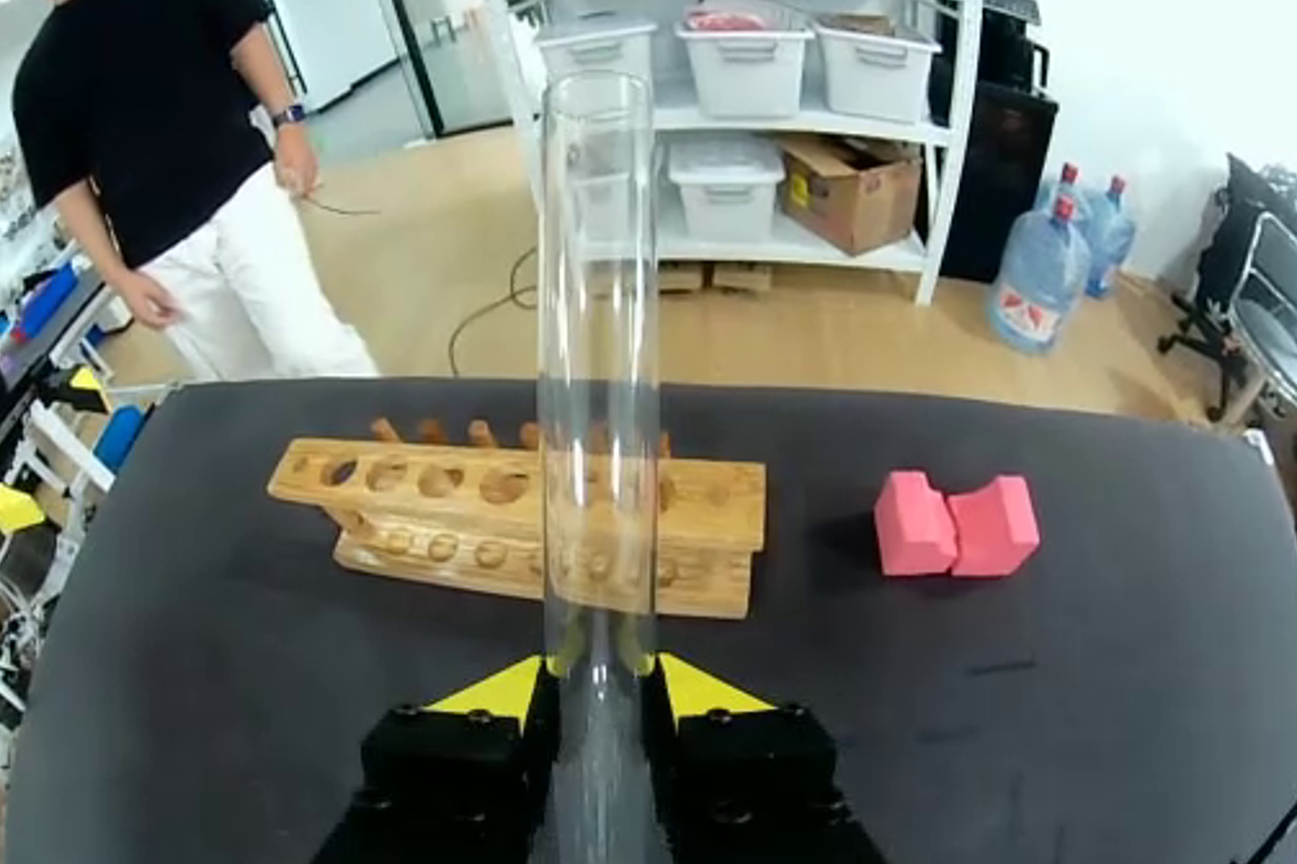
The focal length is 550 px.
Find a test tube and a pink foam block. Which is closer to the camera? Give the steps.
Test tube: pixel (602, 398), depth ≈ 9.5 cm
Pink foam block: pixel (996, 522), depth ≈ 23.1 cm
Depths: 9.5 < 23.1
Answer: test tube
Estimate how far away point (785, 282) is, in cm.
157.9
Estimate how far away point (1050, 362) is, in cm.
126.4
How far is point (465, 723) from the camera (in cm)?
7.6
